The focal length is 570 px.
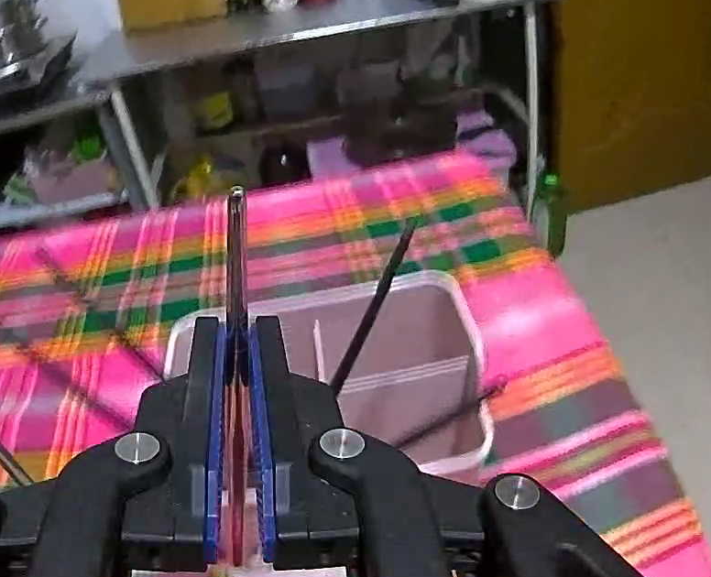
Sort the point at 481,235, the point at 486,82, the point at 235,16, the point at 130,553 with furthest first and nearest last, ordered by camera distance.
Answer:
the point at 486,82 > the point at 235,16 > the point at 481,235 > the point at 130,553

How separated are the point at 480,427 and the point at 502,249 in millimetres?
289

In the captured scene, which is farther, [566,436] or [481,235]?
[481,235]

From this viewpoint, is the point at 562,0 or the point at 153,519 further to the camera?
the point at 562,0

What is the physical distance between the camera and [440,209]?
1.937 feet

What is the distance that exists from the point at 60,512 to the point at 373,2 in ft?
4.653

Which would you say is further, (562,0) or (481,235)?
(562,0)

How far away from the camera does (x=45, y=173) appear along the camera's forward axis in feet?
3.984

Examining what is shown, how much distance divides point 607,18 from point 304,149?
3.159 feet

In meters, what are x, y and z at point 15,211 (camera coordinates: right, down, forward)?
(-0.885, -0.183, 1.275)

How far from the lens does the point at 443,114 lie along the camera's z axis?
57.25 inches

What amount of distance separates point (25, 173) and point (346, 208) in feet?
3.470

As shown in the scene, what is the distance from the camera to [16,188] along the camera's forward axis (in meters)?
1.257

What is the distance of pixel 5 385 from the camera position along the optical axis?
1.448ft

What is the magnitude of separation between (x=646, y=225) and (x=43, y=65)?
1.778 m

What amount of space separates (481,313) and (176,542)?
417mm

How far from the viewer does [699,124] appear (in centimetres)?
160.0

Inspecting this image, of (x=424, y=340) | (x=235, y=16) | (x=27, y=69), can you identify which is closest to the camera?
(x=424, y=340)

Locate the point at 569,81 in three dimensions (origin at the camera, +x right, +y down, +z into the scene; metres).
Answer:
(0.610, -0.528, 1.397)

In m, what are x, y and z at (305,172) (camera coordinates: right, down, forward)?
(-0.143, -0.337, 1.617)

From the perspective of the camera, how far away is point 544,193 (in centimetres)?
145.1

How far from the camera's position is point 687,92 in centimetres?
151.2

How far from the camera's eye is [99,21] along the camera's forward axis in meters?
1.413
